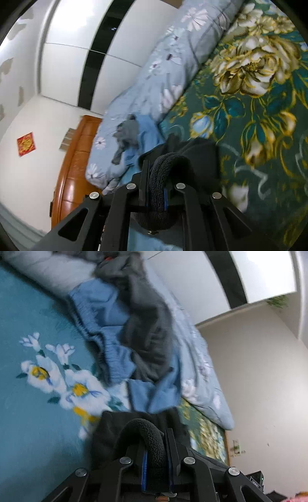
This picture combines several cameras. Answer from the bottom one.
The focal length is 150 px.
depth at the surface at (229,365) (meters) = 2.26
depth at the black garment at pixel (150,440) (meters) = 0.09
the surface at (205,447)-the surface at (219,451) closer to camera = surface at (205,447)
